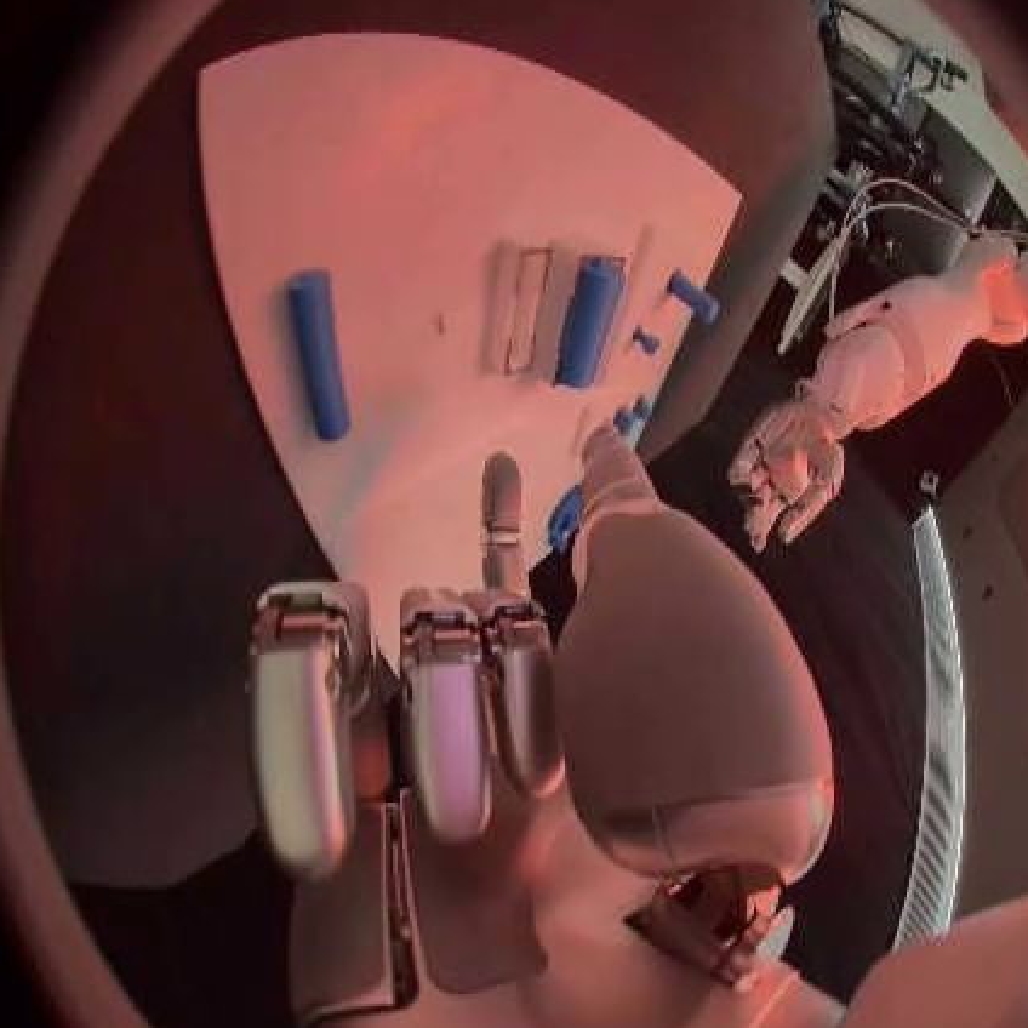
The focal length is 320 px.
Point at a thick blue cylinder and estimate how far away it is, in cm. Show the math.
Location: (600, 280)
Opposite edges: (570, 383), (606, 260)
Size in the image = √((606 - 570)² + (383 - 260)²) = 128 px
True size ≈ 6.0 cm
Depth = focal length × true size / size in the image = 320 × 6.0 / 128 = 15.0 cm
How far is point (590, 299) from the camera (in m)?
0.14
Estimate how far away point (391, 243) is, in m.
0.09
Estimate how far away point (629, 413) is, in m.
0.30
